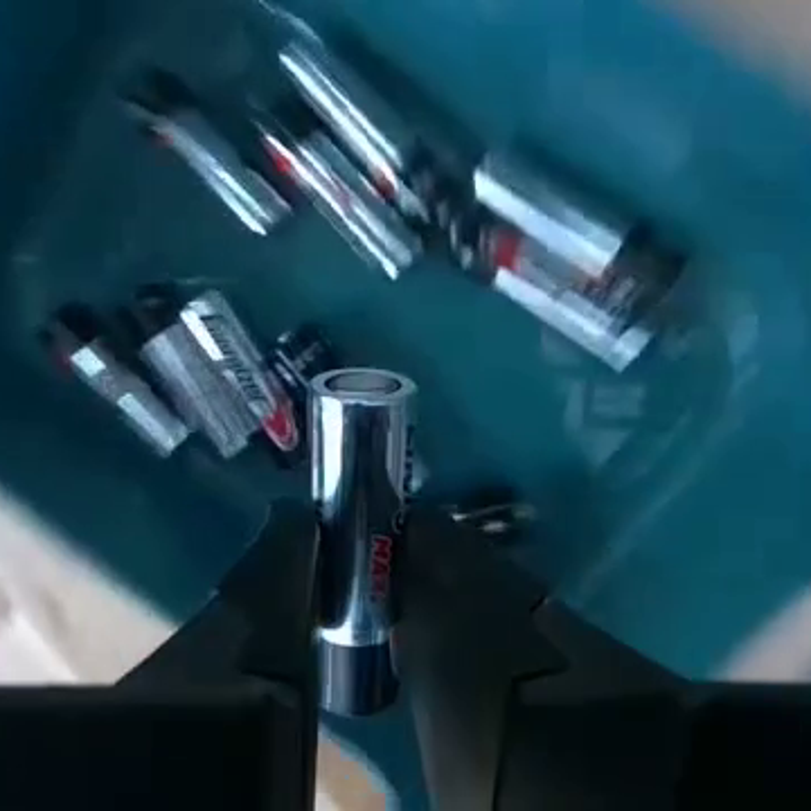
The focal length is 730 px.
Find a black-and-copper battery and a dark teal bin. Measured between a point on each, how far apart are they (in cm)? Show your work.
Black-and-copper battery: pixel (352, 451), depth ~ 8.9 cm
Dark teal bin: pixel (794, 453), depth ~ 16.5 cm
Difference across the image ~ 10.7 cm
Depth difference = 16.5 - 8.9 = 7.6 cm
Distance = sqrt(difference across the image**2 + depth difference**2) = sqrt(10.7**2 + 7.6**2) = 13.1 cm
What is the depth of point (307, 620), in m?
0.07
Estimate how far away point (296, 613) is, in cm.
7.0
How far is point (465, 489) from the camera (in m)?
0.18
